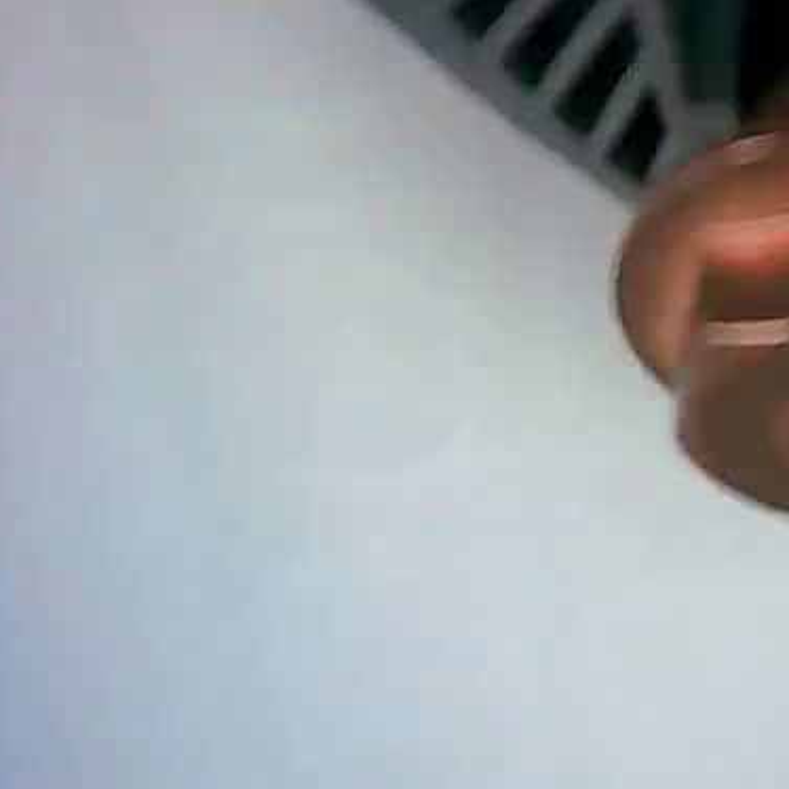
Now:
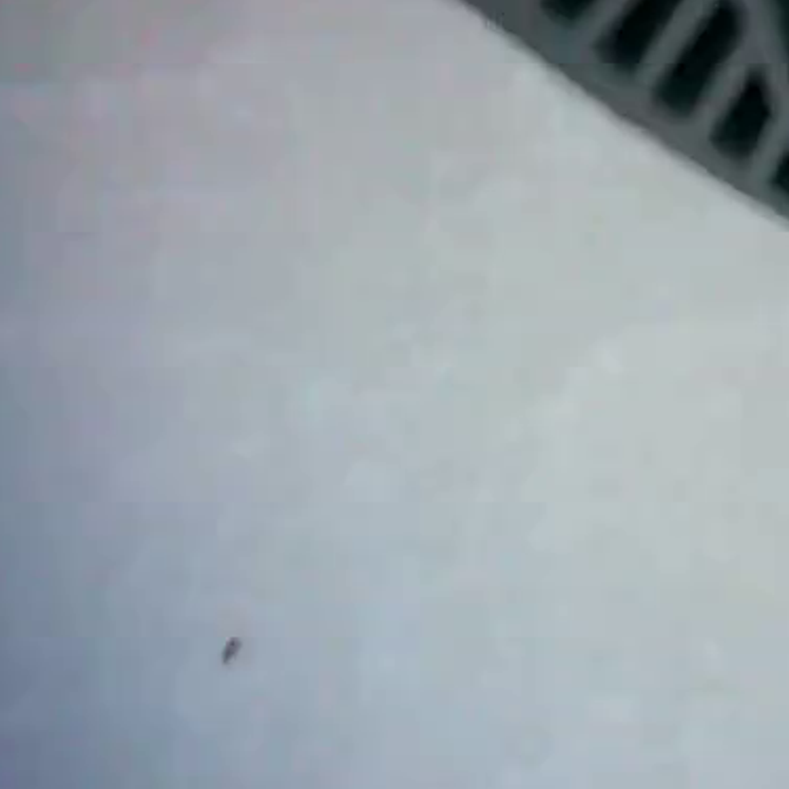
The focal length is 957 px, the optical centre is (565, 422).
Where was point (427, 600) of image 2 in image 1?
[114, 626]
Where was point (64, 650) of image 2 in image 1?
out of view
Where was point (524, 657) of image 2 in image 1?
[172, 663]
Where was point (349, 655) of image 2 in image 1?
[60, 657]
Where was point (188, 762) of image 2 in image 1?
out of view
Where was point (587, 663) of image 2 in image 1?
[210, 668]
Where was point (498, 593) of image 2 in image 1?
[160, 625]
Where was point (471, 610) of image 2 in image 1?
[142, 634]
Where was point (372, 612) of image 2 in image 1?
[78, 632]
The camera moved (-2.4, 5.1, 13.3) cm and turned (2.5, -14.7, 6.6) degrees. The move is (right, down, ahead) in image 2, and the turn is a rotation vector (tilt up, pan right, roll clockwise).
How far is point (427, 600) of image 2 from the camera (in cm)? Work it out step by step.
In image 1: (114, 626)
Lens distortion: small
With the camera's turn undone = (114, 626) rotated by (-2.5, 14.7, -6.6) degrees = (410, 686)
Shift in y = 686 - 600 = 86 px
Pixels from centre = 686 - 422 = 264 px
Depth = (focal length * move down - pixels from centre * move ahead) / shift = (957 * 5.1 - 264 * 13.3) / 86 = (4880.7 - 3511.2) / 86 = 1369.5 / 86 = 15.9 cm
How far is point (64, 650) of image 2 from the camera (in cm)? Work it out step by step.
In image 1: out of view, so can't triangulate
Estimated depth ~ 15.8 cm
